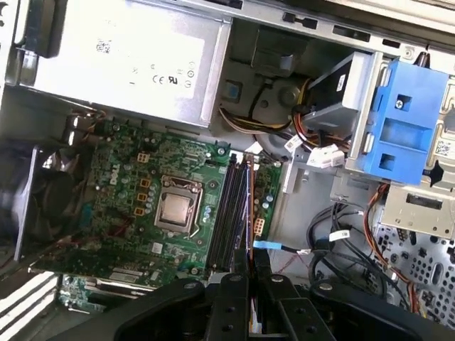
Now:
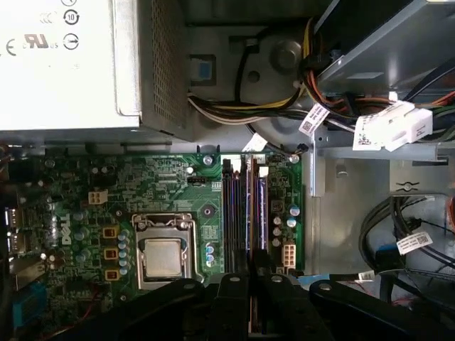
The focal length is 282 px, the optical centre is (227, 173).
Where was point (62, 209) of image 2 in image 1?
[116, 160]
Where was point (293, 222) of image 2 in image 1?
[267, 205]
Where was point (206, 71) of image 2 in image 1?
[234, 92]
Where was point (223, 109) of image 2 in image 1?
[239, 121]
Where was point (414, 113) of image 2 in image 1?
[337, 152]
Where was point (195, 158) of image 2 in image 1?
[213, 147]
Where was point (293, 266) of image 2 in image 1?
[259, 234]
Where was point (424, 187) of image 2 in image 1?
[351, 200]
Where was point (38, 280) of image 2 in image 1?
[88, 203]
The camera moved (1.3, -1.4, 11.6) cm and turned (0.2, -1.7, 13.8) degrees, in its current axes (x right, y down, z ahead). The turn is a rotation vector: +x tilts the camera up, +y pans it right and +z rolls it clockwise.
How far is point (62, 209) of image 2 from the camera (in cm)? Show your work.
Match in image 1: (116, 160)
Lens distortion: small
Without the rotation = (116, 160) rotated by (-0.2, 1.7, -13.8) degrees = (126, 187)
Disparity in x = 126 - 62 = 64 px
Pixels from centre = 126 - 227 = -101 px
Depth = (focal length × move right - pixels from centre × move ahead) / disparity = (282 × 1.3 - (-101) × 11.6) / 64 = (366.6 - (-1171.6)) / 64 = 1538.2 / 64 = 24.0 cm
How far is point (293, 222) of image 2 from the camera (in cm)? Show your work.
Match in image 1: (267, 205)
Lens distortion: small
Without the rotation = (267, 205) rotated by (-0.2, 1.7, -13.8) degrees = (282, 195)
Disparity in y = 195 - 222 = -27 px
Pixels from centre = 195 - 173 = 22 px
Depth = (focal length × move down - pixels from centre × move ahead) / disparity = (282 × (-1.4) - 22 × 11.6) / (-27) = (-394.8 - 255.2) / (-27) = -650 / (-27) = 24.1 cm
